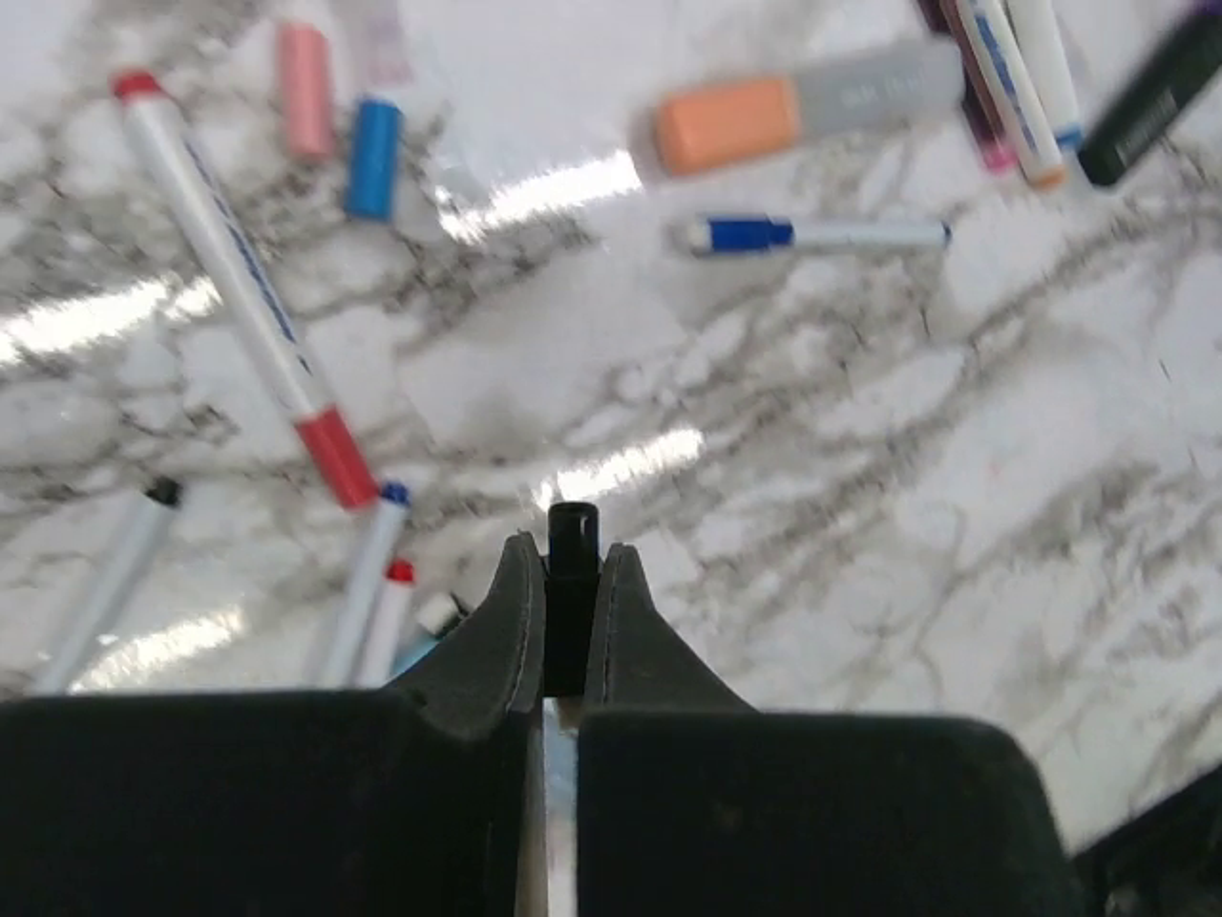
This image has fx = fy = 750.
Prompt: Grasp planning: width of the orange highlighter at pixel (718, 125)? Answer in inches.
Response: That'd be about 0.8 in.

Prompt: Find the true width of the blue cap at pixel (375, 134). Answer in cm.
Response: I'd estimate 1.2 cm.

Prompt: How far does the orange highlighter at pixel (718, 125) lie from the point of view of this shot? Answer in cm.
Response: It's 22.6 cm away.

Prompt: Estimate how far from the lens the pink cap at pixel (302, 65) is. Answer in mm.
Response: That's 192 mm.

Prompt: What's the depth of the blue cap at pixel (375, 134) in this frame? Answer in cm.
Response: The camera is 20.0 cm from the blue cap at pixel (375, 134).

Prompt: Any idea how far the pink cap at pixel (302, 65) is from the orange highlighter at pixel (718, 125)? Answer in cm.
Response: About 11.8 cm apart.

